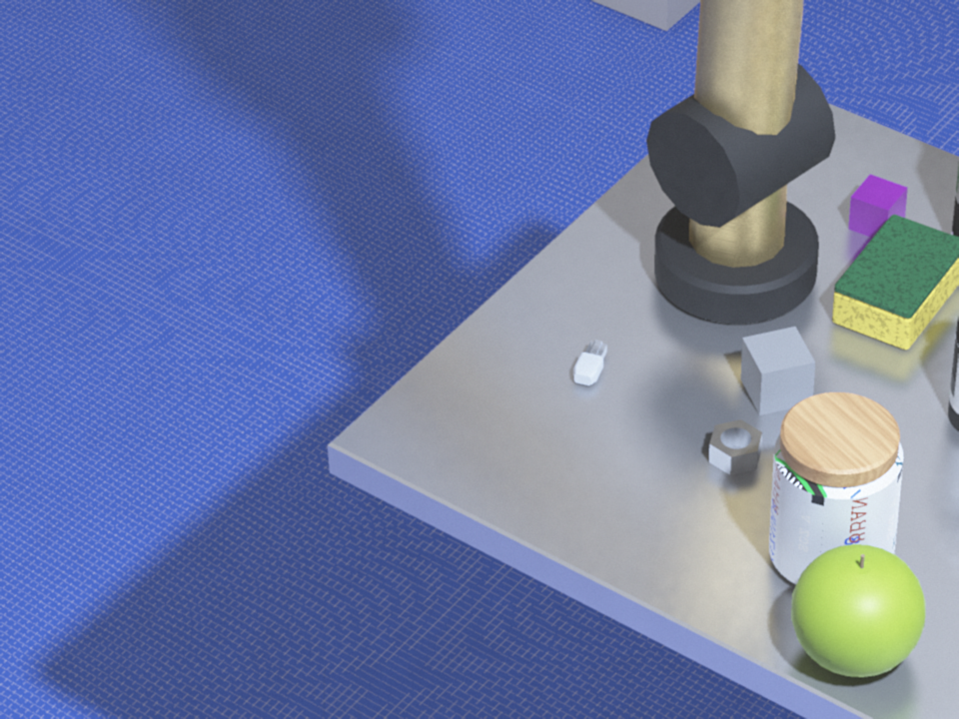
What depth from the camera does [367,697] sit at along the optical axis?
281.9 centimetres

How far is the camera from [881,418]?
195.0 centimetres

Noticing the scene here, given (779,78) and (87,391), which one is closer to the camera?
(779,78)

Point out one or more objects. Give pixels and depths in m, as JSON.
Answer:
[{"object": "jar", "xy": [833, 479], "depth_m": 1.921}, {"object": "cube", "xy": [777, 369], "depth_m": 2.093}]

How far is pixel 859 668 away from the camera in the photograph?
1.91 m

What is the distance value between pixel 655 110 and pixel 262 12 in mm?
484

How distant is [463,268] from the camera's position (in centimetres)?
325.4

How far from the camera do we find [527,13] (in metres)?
3.58

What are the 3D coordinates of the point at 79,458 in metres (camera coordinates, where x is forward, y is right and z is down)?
(3.056, -0.390, 0.097)

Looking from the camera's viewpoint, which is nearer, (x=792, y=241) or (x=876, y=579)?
(x=876, y=579)

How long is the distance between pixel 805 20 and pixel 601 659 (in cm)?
100.3

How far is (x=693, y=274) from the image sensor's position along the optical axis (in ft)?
7.12

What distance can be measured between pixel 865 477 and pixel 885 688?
13.1 centimetres

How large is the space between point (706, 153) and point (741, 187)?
0.03 m

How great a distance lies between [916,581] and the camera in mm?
1917

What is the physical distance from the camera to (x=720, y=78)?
2071 mm

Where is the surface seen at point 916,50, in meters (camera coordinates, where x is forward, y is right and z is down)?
(3.512, 0.489, -0.346)

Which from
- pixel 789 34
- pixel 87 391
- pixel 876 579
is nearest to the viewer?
pixel 876 579
